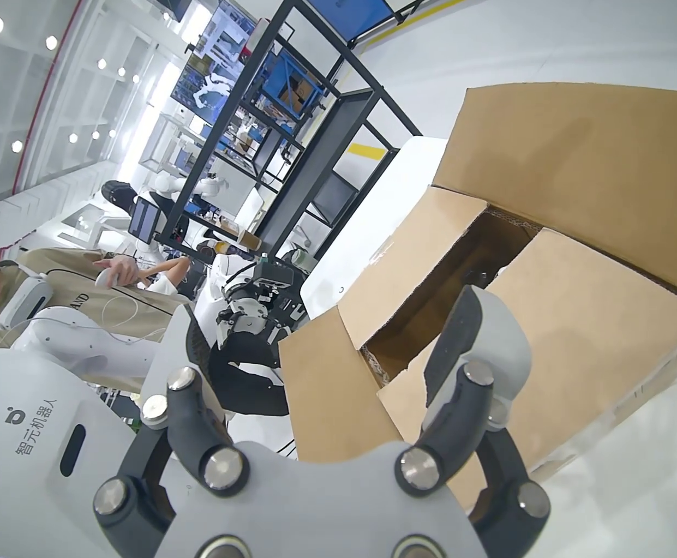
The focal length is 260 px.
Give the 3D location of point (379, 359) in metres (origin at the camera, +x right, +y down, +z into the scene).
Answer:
(0.054, 0.113, 0.357)

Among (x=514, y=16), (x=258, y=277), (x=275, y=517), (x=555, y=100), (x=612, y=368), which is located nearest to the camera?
(x=275, y=517)

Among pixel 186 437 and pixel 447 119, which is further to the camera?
pixel 447 119

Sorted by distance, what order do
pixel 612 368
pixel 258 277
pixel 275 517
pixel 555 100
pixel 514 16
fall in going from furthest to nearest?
pixel 514 16, pixel 258 277, pixel 555 100, pixel 612 368, pixel 275 517

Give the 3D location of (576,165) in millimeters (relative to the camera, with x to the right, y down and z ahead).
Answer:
(203, -96, 214)

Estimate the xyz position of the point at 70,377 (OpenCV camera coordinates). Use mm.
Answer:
(-392, 145, 359)

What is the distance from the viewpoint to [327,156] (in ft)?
3.057

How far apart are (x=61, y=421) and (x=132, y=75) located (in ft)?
20.188

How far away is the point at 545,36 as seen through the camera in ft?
4.290

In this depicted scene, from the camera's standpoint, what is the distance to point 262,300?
1.671 ft

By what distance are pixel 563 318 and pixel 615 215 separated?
0.088 meters

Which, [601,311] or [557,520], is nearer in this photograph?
[601,311]

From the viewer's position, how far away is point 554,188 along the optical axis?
0.753 ft

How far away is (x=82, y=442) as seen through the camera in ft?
1.046

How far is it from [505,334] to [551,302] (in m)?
0.177

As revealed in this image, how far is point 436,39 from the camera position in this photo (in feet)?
7.236

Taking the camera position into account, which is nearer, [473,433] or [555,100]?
[473,433]

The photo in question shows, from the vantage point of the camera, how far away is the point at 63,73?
311.5cm

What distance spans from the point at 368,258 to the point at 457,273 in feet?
0.983

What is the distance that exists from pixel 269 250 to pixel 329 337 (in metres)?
0.667

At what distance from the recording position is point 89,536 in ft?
0.878

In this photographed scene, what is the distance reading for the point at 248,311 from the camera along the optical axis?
1.551ft

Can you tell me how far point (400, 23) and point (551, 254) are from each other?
13.802ft
